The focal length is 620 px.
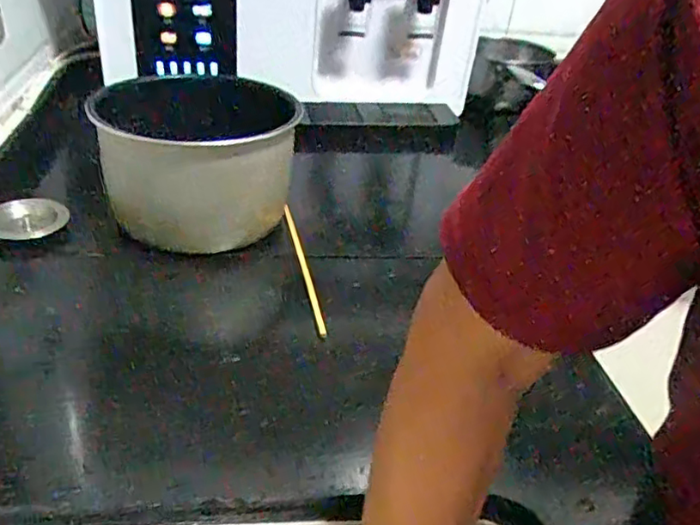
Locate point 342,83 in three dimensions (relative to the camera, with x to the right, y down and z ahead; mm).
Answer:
(-13, -281, 971)

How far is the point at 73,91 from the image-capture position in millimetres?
938

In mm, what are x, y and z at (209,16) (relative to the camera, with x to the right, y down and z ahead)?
(-210, -364, 903)

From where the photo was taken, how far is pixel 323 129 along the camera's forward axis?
35.49 inches

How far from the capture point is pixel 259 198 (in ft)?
2.129

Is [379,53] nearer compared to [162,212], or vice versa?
[162,212]

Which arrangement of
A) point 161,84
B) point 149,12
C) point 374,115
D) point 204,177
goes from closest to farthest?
point 204,177 → point 161,84 → point 149,12 → point 374,115

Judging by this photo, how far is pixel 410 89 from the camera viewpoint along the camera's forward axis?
100.5 cm

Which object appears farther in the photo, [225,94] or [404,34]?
[404,34]

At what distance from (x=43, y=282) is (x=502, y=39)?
89.9 cm

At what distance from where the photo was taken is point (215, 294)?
66.5cm

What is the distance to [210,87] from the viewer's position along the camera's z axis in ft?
2.270

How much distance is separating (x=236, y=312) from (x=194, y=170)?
185 mm

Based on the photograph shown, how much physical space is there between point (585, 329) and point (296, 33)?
3.083 feet

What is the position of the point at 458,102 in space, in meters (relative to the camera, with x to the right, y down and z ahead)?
(0.175, -0.260, 1.019)

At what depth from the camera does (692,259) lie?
35.8cm

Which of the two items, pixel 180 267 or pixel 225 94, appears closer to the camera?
pixel 180 267

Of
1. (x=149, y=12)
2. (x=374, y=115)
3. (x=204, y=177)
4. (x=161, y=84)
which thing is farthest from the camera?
(x=374, y=115)

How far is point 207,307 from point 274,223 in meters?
0.118

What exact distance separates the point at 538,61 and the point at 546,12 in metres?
0.093

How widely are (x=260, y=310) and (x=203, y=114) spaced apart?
0.240 meters

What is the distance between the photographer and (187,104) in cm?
69.9

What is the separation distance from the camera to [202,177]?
22.89 inches
